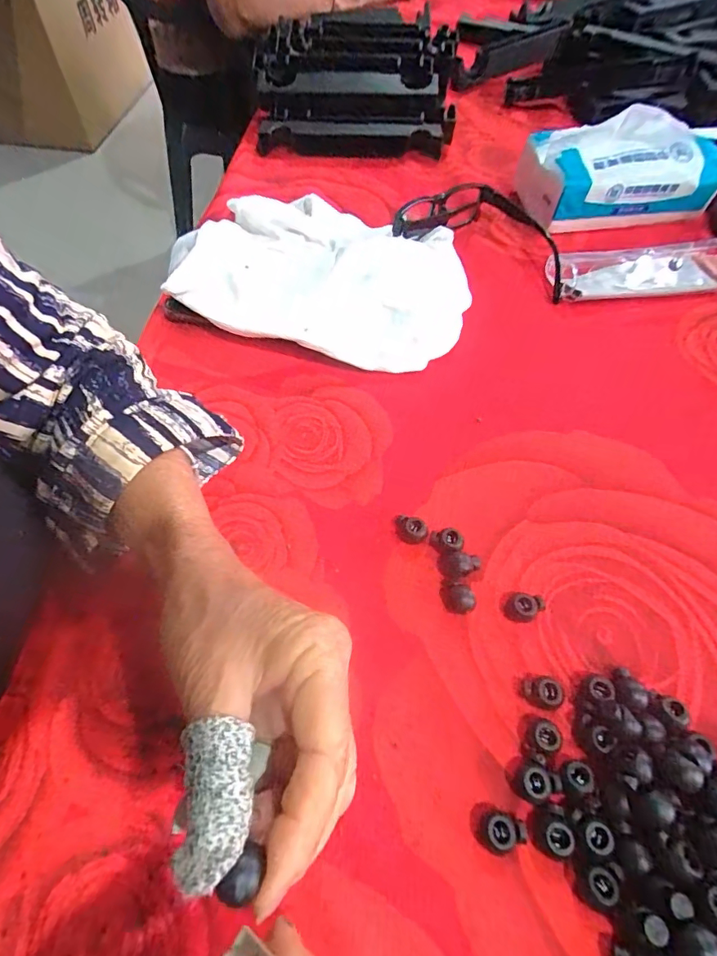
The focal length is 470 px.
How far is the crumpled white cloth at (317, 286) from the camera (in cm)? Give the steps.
Edges: (176, 241), (464, 315)
Physical span ~ 24.4 cm
Span in pixels = sqrt((464 - 176)**2 + (315 - 241)**2) = 297 px
Depth = focal length * physical span / span in pixels = 470 * 24.4 / 297 = 38.6 cm
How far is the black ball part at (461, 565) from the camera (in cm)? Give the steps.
Edges: (437, 565), (481, 565)
Physical span ~ 2.5 cm
Span in pixels = 481 - 437 = 44 px
Depth = focal length * physical span / span in pixels = 470 * 2.5 / 44 = 26.7 cm
